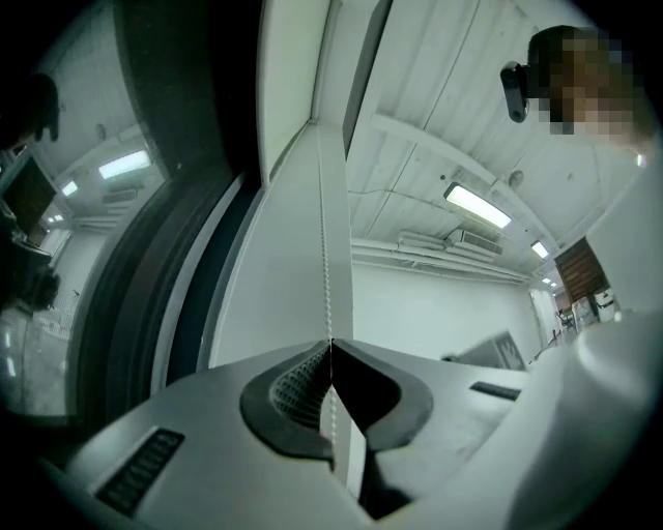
Comparing the spot at pixel column 426, row 337 and the spot at pixel column 235, row 245, the smaller distance from the camera belongs to the spot at pixel column 235, row 245.
When the spot at pixel column 251, row 244 and the spot at pixel column 362, row 190 are compared by camera distance, the farther is the spot at pixel column 362, row 190.
In camera coordinates, the spot at pixel column 452, row 343 has a depth of 2.02 metres.
From the viewpoint of this photo, the spot at pixel column 234, row 175 is 0.28 metres away.
The spot at pixel column 415, row 286 has a depth from the camera of 2.32 metres.
The spot at pixel column 234, row 175 lies at a distance from the spot at pixel column 415, row 286 of about 2.62 metres.
The distance separating the spot at pixel column 426, row 337 and the spot at pixel column 251, row 244 is roughly 2.63 metres.
